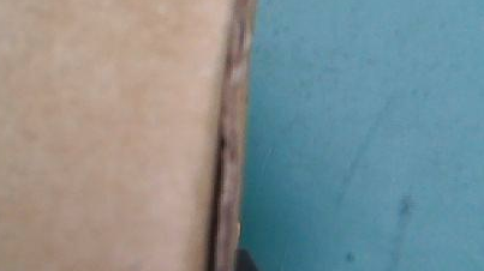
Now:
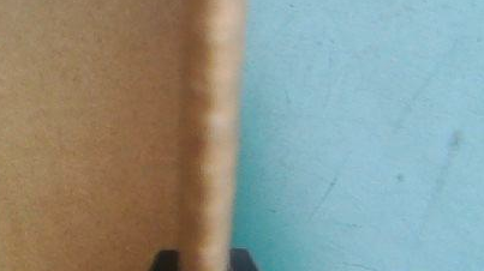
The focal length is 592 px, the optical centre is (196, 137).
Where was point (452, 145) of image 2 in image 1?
[402, 213]
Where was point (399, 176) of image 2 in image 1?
[350, 256]
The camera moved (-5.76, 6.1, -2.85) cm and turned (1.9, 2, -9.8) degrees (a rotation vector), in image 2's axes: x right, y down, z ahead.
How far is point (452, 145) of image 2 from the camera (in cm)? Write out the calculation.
In image 1: (402, 213)
Lens distortion: small
With the camera's turn undone = (402, 213) rotated by (-1.9, -2, 9.8) degrees = (363, 264)
Parallax in y = 264 − 145 = 119 px
Pixels from centre = 264 − 137 = 127 px
Depth = (focal length × move down − pixels from centre × move ahead) / parallax = (592 × 6.1 − 127 × (-2.85)) / 119 = (3611.2 − (-361.95)) / 119 = 3973.15 / 119 = 33.4 cm
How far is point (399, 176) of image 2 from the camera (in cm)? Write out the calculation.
In image 1: (350, 256)
Lens distortion: small
With the camera's turn undone = (350, 256) rotated by (-1.9, -2, 9.8) degrees = (305, 298)
Parallax in y = 298 − 176 = 122 px
Pixels from centre = 298 − 137 = 161 px
Depth = (focal length × move down − pixels from centre × move ahead) / parallax = (592 × 6.1 − 161 × (-2.85)) / 122 = (3611.2 − (-458.85)) / 122 = 4070.05 / 122 = 33.4 cm
